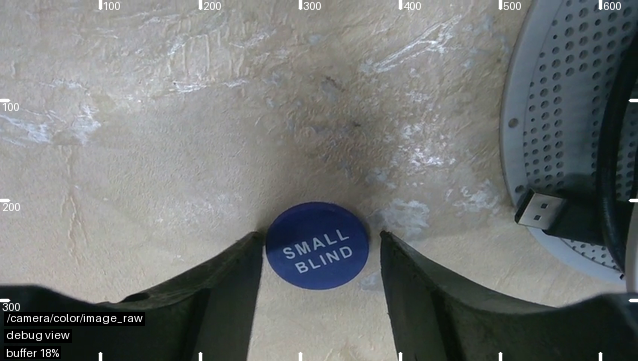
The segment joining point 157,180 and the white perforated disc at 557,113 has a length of 16.3 centimeters.
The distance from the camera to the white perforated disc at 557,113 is 12.4 centimeters.
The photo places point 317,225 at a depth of 14.1 centimeters.
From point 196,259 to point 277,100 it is 8.8 centimeters.
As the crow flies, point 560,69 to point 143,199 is 17.3 centimeters.
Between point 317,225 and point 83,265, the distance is 11.9 centimeters.
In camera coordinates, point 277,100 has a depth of 12.4 centimeters.
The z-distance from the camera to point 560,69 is 11.6 centimeters.
